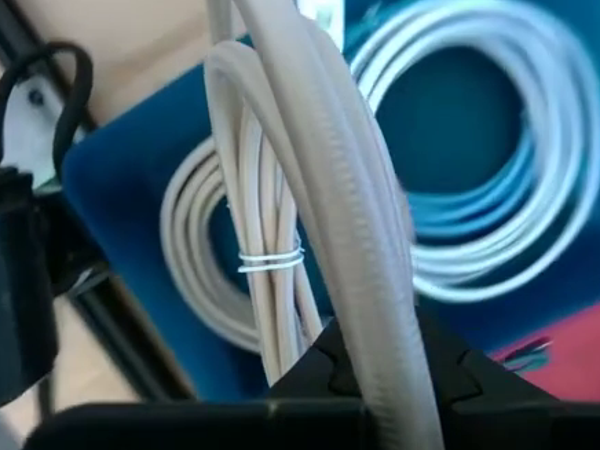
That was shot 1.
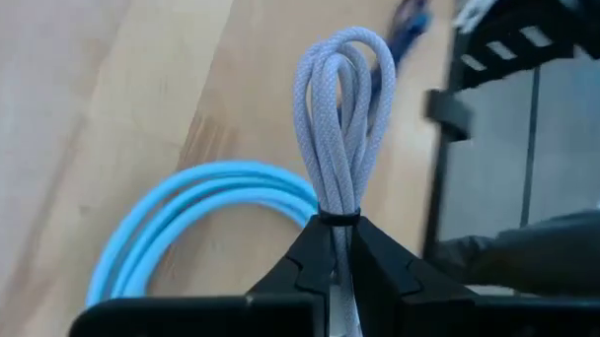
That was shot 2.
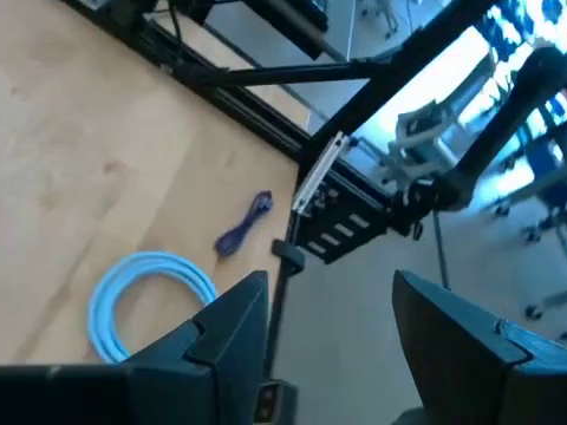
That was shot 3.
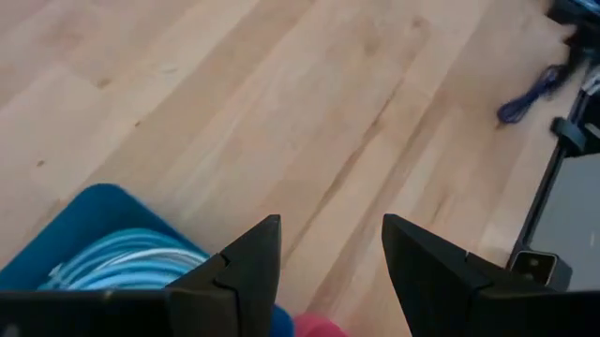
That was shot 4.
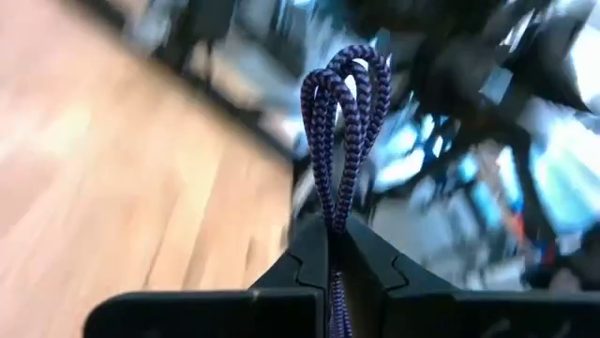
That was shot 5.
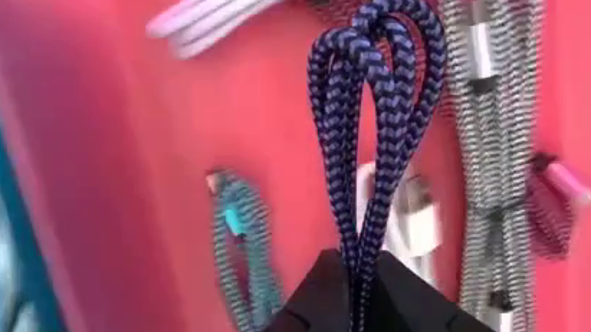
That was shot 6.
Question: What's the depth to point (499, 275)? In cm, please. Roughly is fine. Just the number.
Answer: 18

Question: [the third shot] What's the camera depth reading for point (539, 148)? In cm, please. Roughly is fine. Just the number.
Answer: 408

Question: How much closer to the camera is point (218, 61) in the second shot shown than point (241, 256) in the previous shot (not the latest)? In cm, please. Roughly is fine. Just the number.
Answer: 32

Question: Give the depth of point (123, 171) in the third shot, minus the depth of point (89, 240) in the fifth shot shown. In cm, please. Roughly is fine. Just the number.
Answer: 13

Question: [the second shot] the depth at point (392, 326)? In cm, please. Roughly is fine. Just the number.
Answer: 6

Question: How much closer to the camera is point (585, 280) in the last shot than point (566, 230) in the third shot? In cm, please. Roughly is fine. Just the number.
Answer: 371

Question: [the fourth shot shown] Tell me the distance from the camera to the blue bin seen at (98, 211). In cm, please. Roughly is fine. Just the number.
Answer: 23

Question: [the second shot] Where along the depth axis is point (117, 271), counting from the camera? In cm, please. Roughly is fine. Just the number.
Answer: 14

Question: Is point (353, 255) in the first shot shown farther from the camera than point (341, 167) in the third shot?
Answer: no

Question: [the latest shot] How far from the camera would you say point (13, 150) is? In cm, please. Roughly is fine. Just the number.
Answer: 12

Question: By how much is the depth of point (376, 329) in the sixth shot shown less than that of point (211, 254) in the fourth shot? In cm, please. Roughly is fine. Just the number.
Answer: 20

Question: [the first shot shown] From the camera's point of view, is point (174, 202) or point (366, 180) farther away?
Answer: point (174, 202)

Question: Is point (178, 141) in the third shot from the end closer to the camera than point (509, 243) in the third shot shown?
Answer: yes

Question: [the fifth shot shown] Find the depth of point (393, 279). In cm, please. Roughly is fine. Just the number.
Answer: 6

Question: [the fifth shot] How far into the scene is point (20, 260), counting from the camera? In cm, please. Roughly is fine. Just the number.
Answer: 30

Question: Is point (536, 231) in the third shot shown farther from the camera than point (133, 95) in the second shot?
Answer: yes

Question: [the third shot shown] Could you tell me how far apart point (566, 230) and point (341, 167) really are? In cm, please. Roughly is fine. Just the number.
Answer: 425

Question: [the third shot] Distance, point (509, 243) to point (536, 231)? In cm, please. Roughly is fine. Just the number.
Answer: 84

